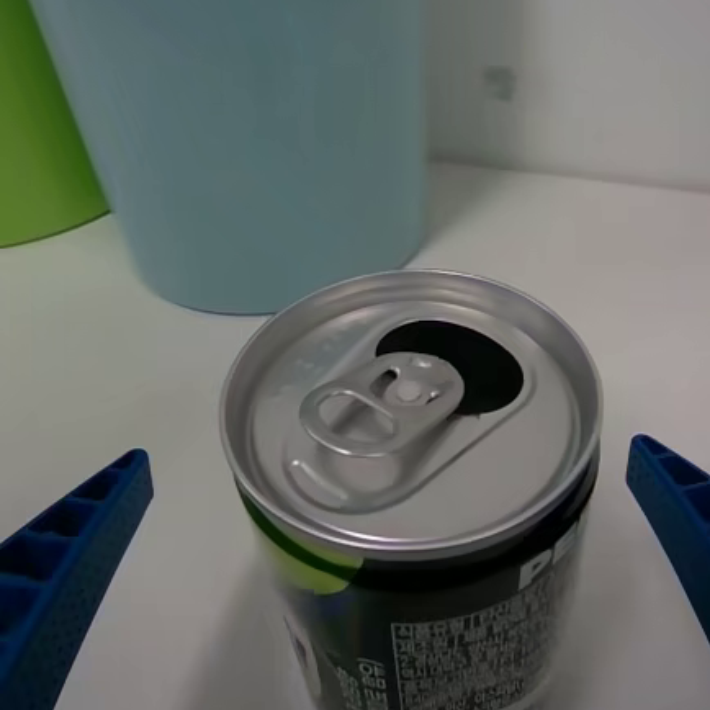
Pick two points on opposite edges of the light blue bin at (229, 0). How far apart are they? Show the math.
Actual size ≈ 13.7 cm
Edge pixels: (45, 33), (418, 26)
Size in the image = √((418 − 45)² + (33 − 26)²) = 373 px
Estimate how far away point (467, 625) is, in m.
0.081
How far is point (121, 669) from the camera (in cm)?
15.9
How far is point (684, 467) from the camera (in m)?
0.126
